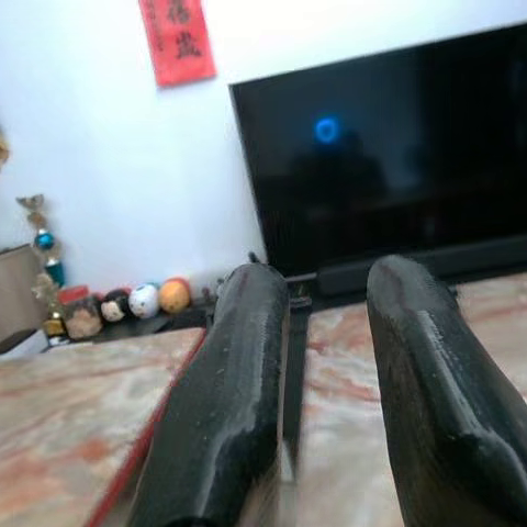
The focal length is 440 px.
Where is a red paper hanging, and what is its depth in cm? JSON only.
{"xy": [178, 40], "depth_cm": 140.9}
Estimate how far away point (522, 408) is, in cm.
6.1
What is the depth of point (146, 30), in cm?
140.5
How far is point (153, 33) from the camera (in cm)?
140.6
